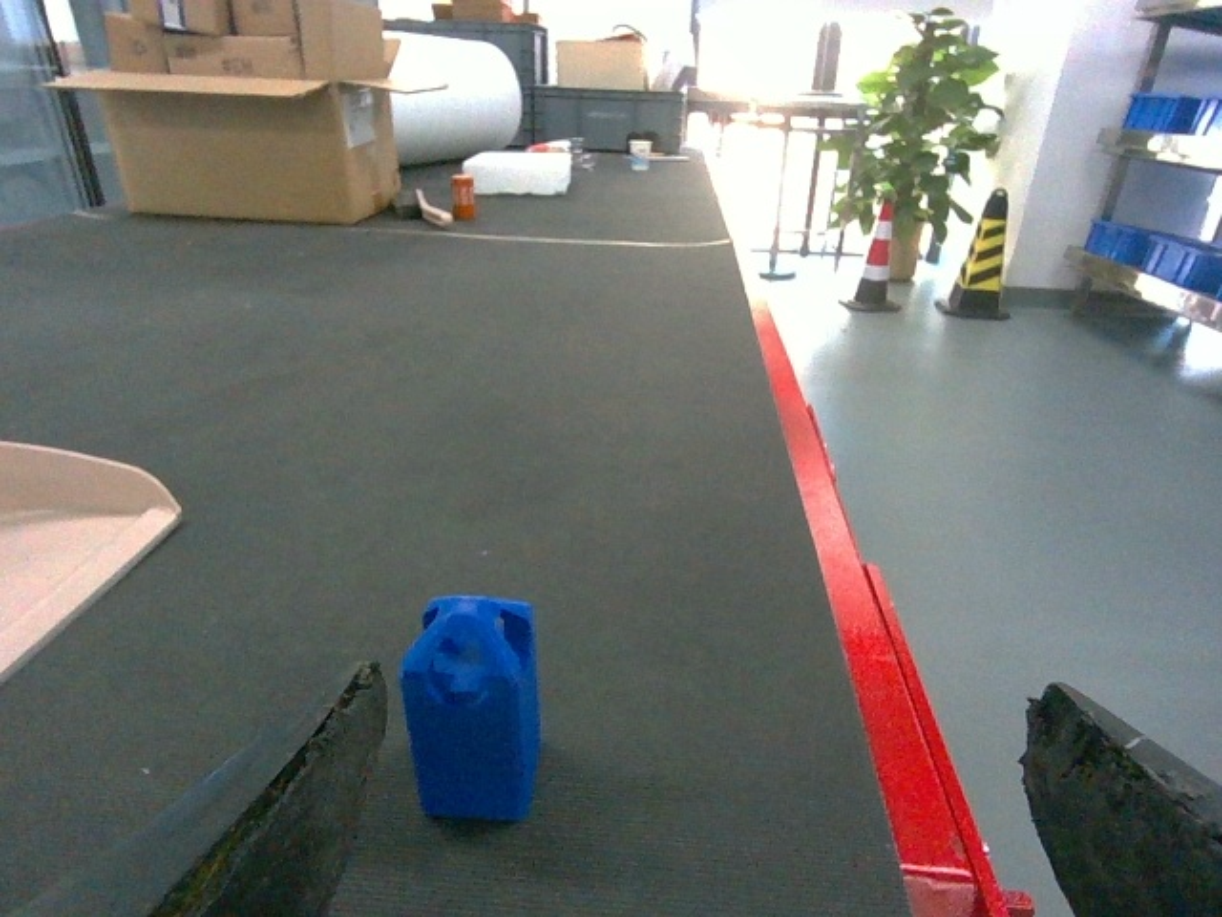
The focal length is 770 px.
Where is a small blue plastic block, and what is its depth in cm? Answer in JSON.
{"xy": [468, 677], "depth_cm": 28.8}
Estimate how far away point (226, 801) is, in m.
0.071
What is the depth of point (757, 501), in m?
0.577
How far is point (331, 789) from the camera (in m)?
0.083
